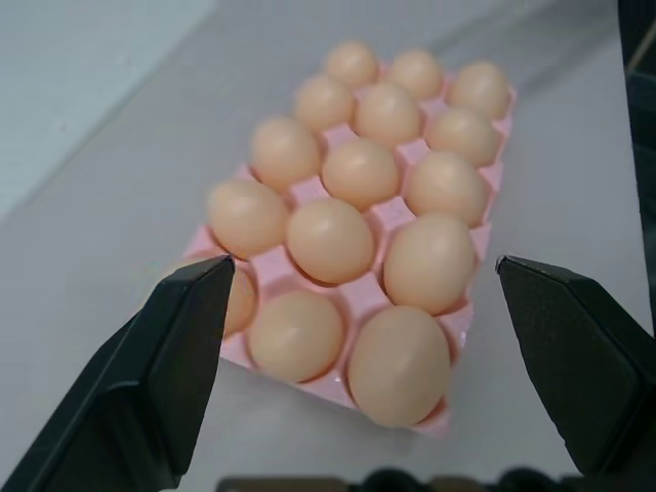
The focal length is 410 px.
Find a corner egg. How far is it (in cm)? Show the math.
Pixel: (399, 365)
Edges: (398, 306), (398, 425)
Span in the image = 425 − 306 = 119 px
True span ≈ 4.4 cm
Distance = focal length × true span ÷ span in the image = 410 × 4.4 ÷ 119 = 15.2 cm
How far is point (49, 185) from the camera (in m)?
0.255
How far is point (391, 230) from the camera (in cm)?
18.9
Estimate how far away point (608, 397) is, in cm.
6.4
